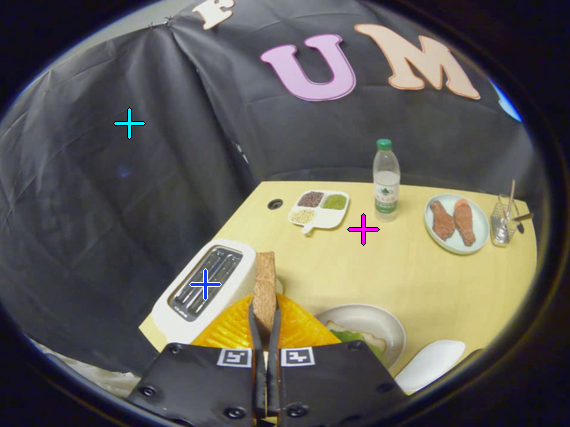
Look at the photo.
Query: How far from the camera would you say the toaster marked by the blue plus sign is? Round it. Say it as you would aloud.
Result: twenty-seven centimetres
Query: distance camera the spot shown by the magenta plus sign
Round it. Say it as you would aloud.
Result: forty-seven centimetres
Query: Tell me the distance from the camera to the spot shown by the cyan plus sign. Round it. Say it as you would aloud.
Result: forty-eight centimetres
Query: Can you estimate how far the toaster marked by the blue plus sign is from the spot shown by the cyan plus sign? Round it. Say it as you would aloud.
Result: seventy-five centimetres
